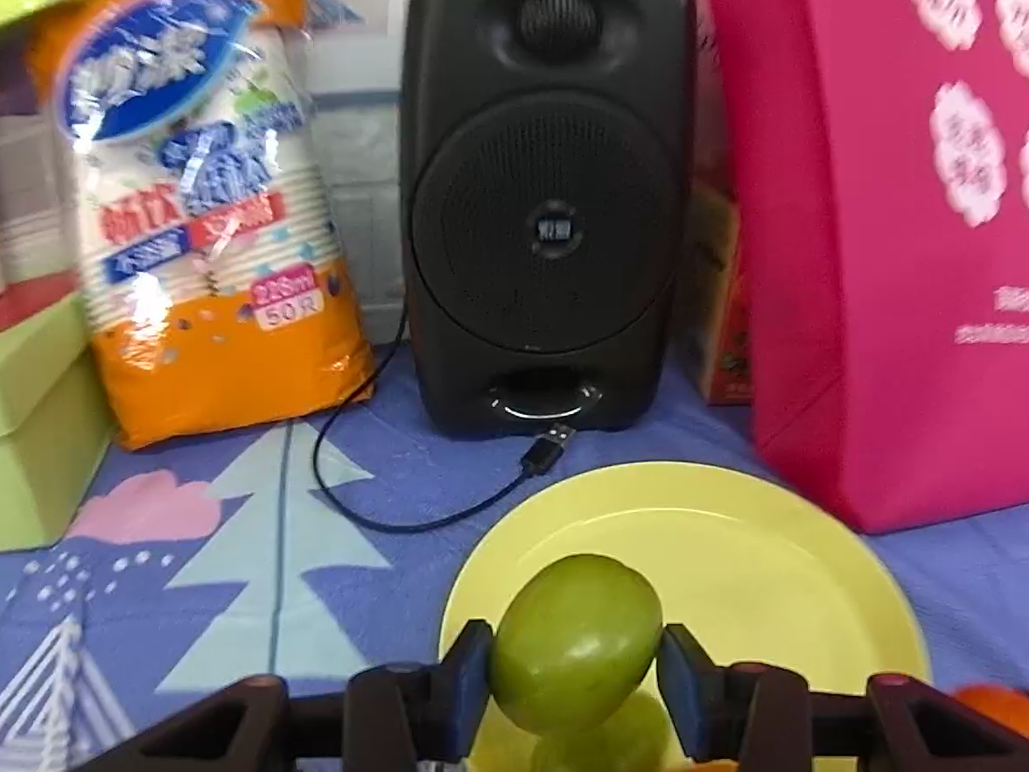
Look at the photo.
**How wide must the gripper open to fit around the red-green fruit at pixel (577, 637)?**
34 mm.

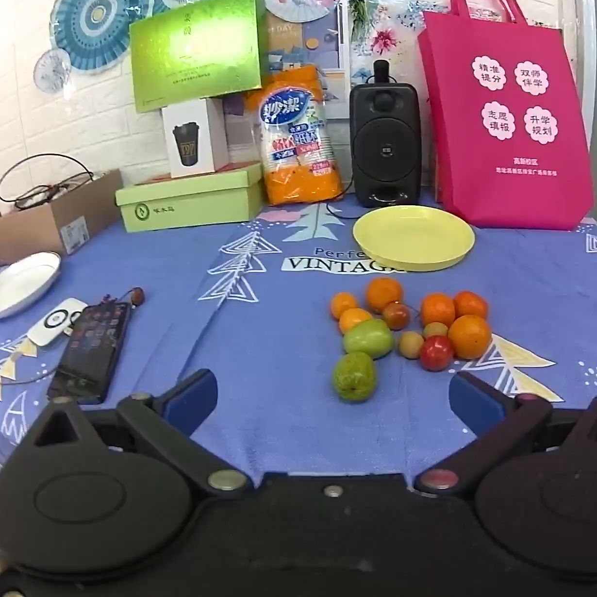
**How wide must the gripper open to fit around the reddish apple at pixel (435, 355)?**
32 mm.

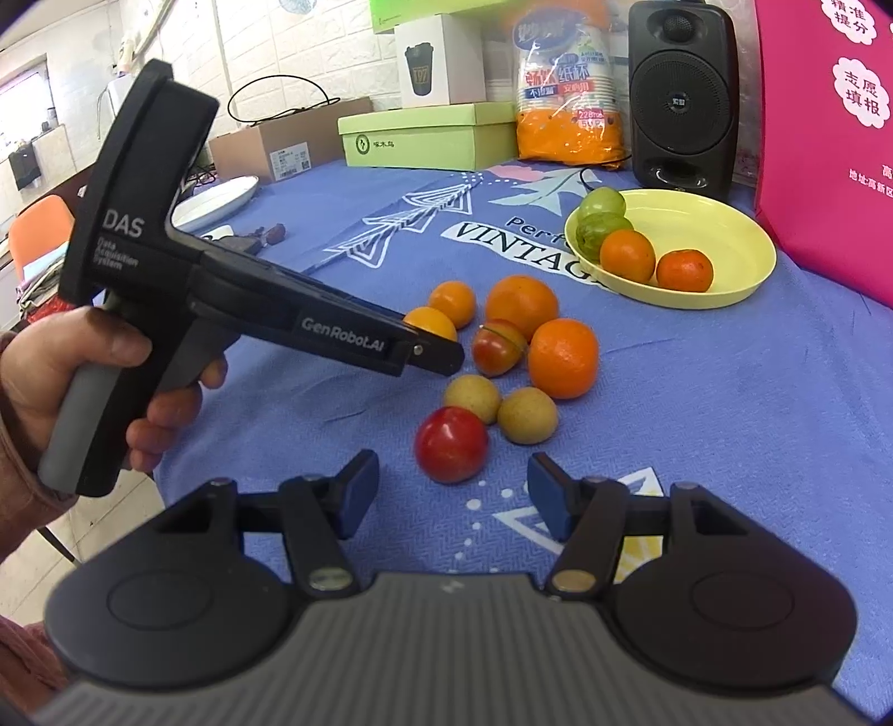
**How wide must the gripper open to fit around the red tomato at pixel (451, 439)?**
30 mm.

